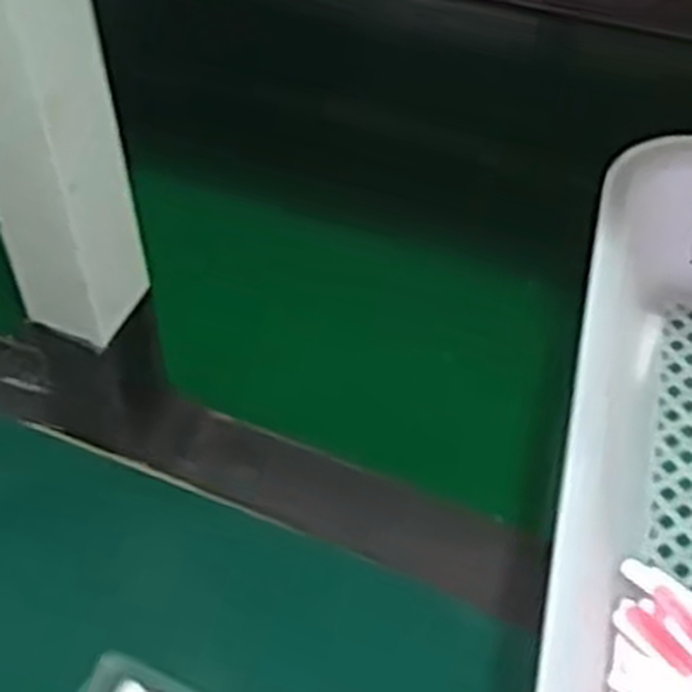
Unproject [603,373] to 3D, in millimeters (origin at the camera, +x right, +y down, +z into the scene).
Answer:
(109, 10, 493)

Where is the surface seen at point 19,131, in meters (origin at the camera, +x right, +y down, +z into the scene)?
(-0.119, -0.078, 0.396)

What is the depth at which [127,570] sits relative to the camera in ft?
2.163

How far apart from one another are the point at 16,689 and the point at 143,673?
0.591 ft

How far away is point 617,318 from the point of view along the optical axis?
51.5 centimetres

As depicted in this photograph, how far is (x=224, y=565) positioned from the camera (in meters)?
0.664

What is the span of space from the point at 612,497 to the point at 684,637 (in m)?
0.071

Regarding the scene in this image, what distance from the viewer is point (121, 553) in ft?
2.156

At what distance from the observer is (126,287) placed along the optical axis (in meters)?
0.489

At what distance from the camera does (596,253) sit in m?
0.537

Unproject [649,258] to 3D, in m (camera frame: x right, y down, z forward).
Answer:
(0.162, -0.049, 0.614)

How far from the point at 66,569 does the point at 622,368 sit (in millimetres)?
327

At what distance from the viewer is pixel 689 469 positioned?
1.824 ft

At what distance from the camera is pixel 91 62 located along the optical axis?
1.317 feet

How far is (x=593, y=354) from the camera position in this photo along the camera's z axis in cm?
50.0
